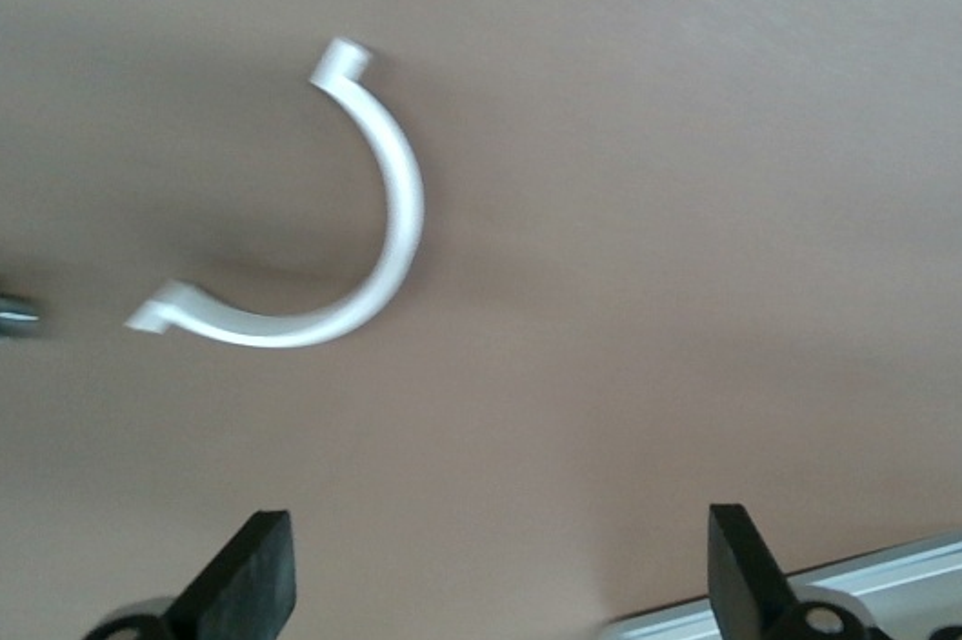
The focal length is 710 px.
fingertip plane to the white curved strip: 22 centimetres
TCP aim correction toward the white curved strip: 19 centimetres to the left / 2 centimetres up
